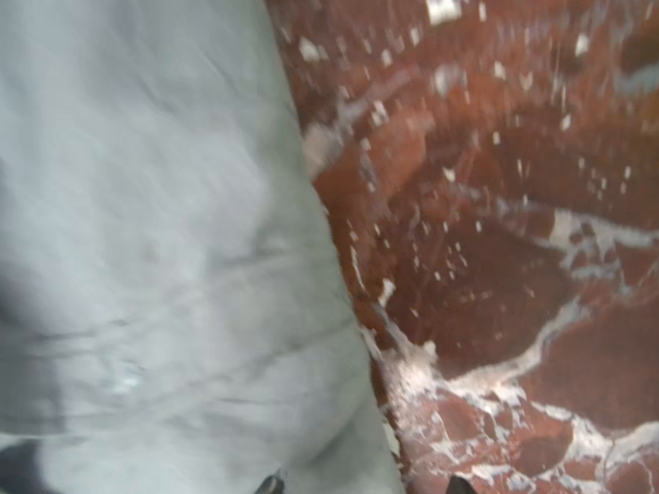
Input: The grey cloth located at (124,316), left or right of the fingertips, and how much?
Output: 8 cm left.
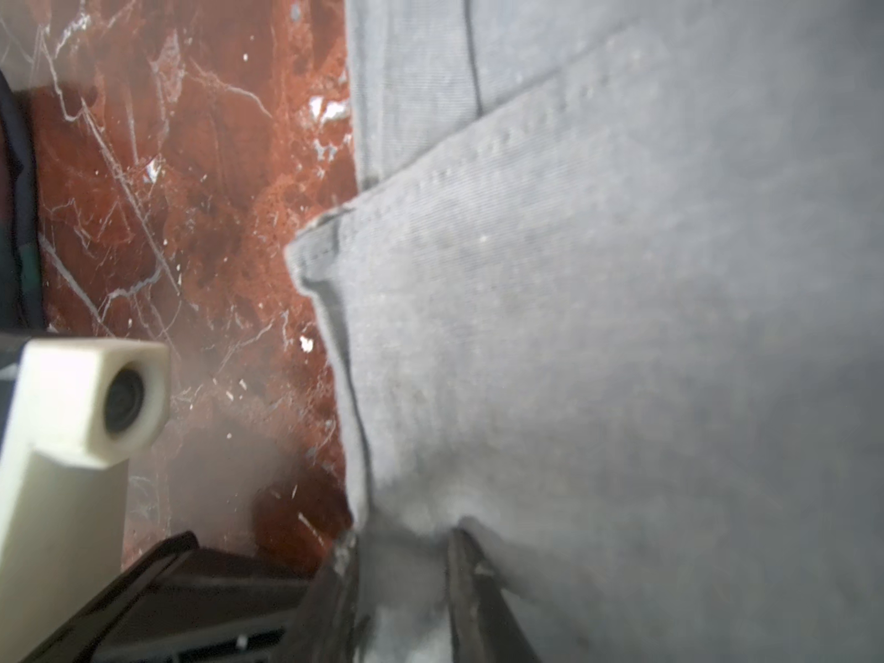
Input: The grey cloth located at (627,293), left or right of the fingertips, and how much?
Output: 5 cm right.
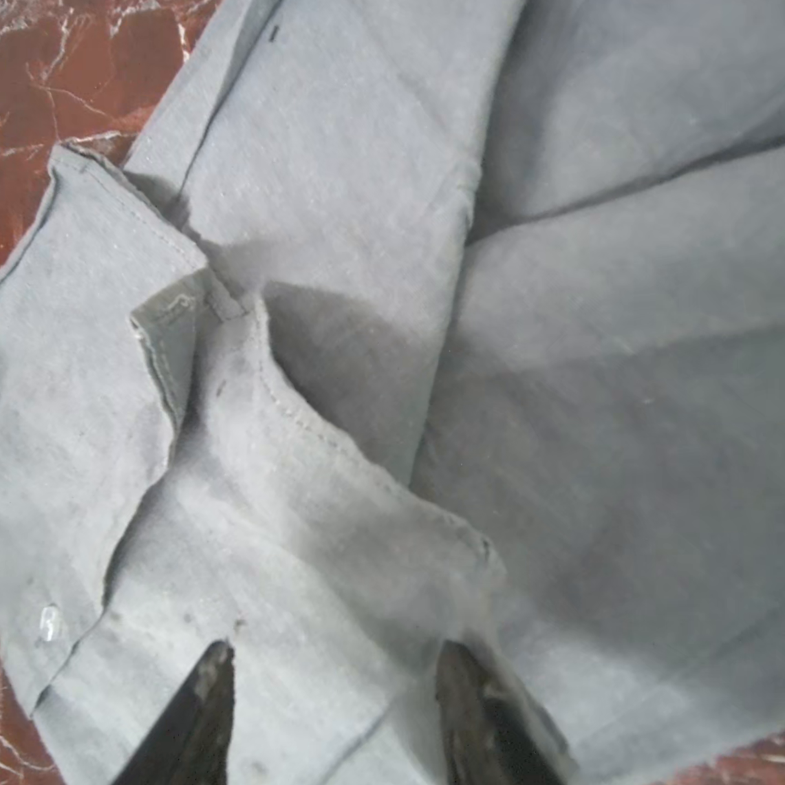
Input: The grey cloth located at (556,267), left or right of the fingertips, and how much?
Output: 5 cm right.
